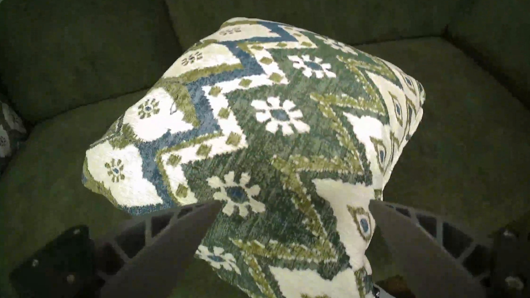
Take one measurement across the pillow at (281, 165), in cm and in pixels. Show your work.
Real size ≈ 33.3 cm
Endpoints: (212, 267), (360, 50)
Size in pixels = √((360 - 212)² + (267 - 50)²) = 263 px
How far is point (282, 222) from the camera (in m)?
0.192
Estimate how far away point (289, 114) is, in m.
0.225
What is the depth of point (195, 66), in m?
0.272
